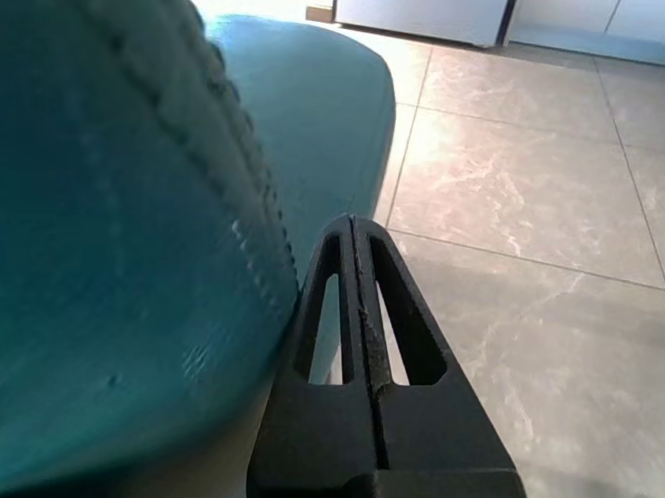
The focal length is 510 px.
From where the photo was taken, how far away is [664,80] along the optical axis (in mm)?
1908

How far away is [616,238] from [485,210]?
0.307 meters

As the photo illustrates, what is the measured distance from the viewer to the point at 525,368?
92.4cm

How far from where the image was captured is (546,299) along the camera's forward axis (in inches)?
41.49

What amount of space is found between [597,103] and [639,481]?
1322 mm

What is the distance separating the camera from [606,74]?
1.901 meters

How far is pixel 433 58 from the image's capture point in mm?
1882

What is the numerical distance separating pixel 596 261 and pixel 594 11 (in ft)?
3.805

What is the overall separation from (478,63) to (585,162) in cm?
63.1

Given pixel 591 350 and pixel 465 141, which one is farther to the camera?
pixel 465 141

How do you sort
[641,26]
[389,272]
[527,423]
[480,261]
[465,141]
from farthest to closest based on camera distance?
[641,26], [465,141], [480,261], [527,423], [389,272]

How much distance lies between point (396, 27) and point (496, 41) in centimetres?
37.8

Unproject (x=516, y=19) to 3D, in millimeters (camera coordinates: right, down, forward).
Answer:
(687, -861, 1937)

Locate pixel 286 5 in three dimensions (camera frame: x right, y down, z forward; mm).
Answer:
(-190, -985, 2048)

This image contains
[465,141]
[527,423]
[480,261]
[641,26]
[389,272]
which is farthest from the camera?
[641,26]

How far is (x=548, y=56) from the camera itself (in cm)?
196.6

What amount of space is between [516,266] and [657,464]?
44.4cm

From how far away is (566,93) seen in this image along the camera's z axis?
175.5cm

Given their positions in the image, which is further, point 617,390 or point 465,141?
point 465,141

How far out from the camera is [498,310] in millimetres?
1020

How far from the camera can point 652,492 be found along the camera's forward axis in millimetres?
782

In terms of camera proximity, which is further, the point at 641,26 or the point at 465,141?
the point at 641,26

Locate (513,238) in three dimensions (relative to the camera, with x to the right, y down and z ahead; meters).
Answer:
(0.415, -0.024, 1.187)
